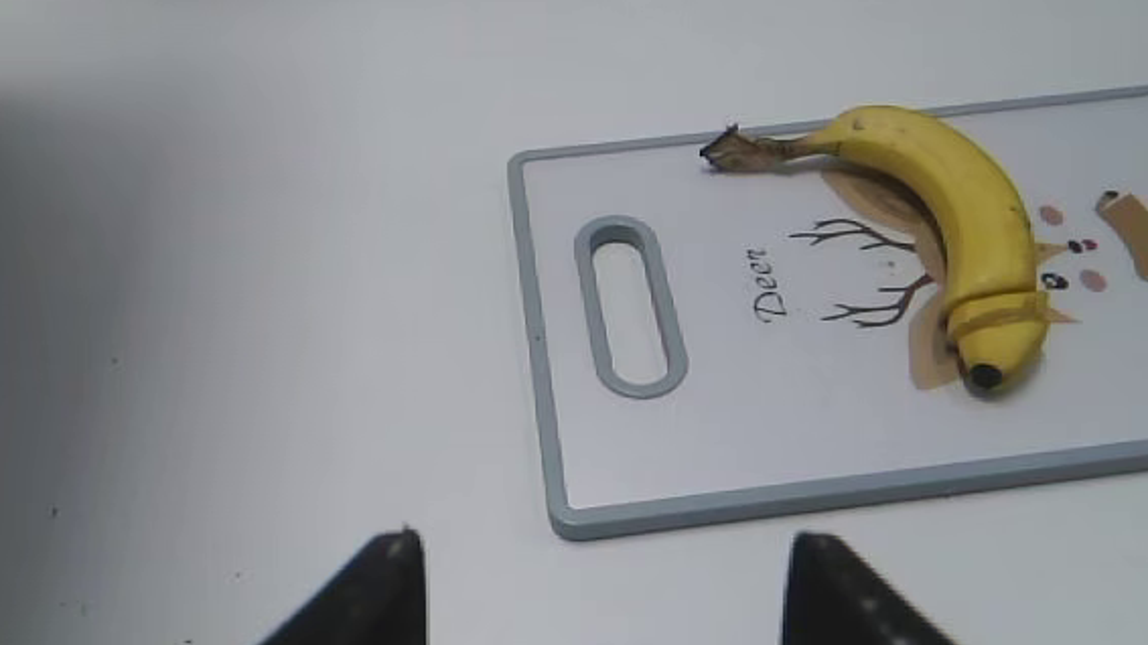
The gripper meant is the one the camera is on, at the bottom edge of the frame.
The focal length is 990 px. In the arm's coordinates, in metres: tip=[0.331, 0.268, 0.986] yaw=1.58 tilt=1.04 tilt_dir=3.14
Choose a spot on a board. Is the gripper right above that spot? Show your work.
Board: pixel (601, 475)
Spot straight below the gripper: below the picture
Offset right in the picture ≈ 0.010 m
Offset up in the picture ≈ 0.158 m
Picture right, in the arm's axes = (cos(yaw), sin(yaw)) = (cos(1.58), sin(1.58)) = (-0.009, 1.000)
Picture up, in the arm's axes = (-sin(yaw), cos(yaw)) = (-1.000, -0.009)
Move = offset right × picture right + offset up × picture up = 0.010 × (-0.009, 1.000) + 0.158 × (-1.000, -0.009) = (-0.158, 0.009) m
Goal = tip + move = (0.331, 0.268) + (-0.158, 0.009) = (0.173, 0.277) m
Length of the move = √((-0.158)² + 0.009²) = 0.158 m
Lined up (within 0.02 m)? 0.158 ≥ 0.02, so no
